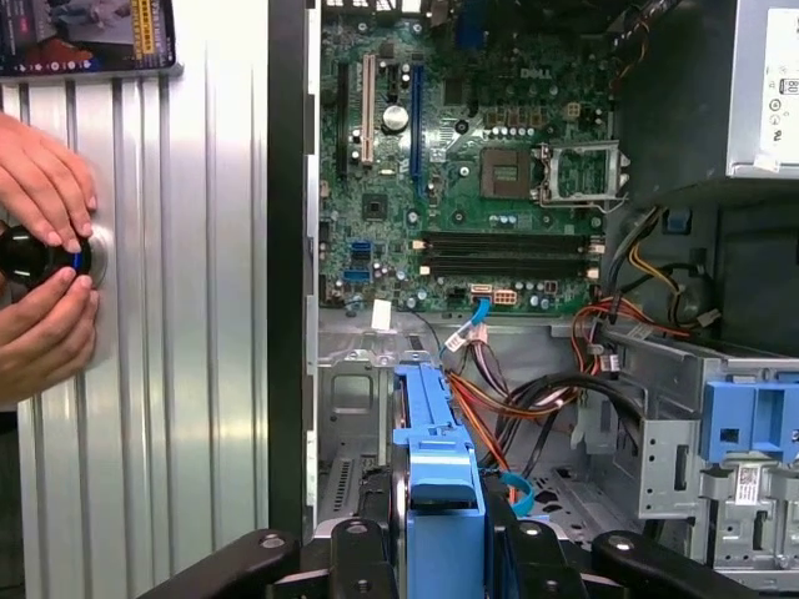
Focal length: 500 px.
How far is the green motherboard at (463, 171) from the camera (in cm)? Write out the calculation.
Actual size ~ 21.9 cm
Edge pixels: (459, 310), (468, 50)
Size in the image = sqrt((468 - 459)**2 + (310 - 50)**2) = 260 px
Depth = focal length * actual size / size in the image = 500 * 21.9 / 260 = 42.1 cm
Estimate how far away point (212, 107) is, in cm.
43.0
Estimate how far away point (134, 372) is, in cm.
44.9
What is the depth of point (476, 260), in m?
0.423
